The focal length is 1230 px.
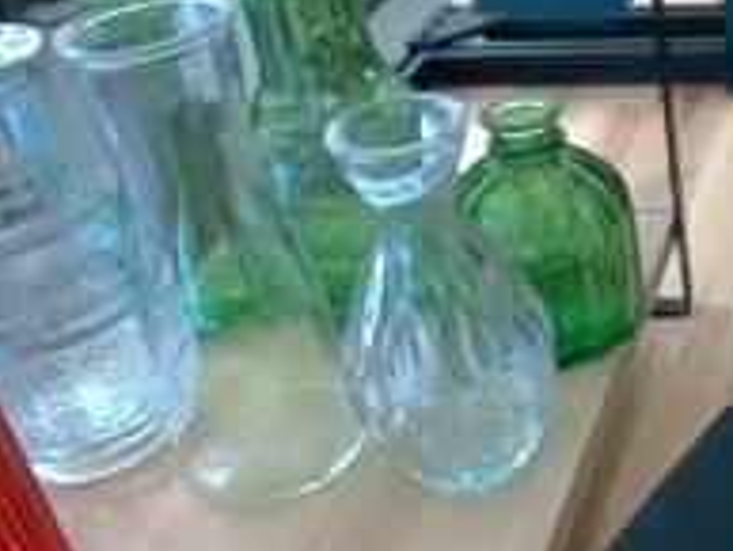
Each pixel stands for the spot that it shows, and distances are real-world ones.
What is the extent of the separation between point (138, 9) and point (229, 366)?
0.144 meters

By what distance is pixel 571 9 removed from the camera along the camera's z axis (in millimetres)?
217

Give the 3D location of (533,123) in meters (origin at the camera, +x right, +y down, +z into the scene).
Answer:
(0.055, -0.049, 0.399)

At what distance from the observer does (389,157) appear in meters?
0.322

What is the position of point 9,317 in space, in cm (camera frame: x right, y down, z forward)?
(-9.9, 1.2, 39.0)

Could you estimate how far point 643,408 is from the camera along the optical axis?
45.2cm

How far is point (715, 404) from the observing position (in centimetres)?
44.3

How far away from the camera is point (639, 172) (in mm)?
603

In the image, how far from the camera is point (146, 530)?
0.391m

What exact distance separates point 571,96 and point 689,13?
89 millimetres

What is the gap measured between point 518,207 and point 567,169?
0.071ft

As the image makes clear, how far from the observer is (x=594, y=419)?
38.4cm

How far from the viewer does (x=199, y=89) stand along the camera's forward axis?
1.127 ft

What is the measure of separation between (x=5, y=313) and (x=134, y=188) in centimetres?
5.9

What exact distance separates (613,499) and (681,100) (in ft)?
1.046

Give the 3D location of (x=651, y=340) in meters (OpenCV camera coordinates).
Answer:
(0.114, 0.026, 0.486)

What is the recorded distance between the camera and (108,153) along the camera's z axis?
1.168 feet
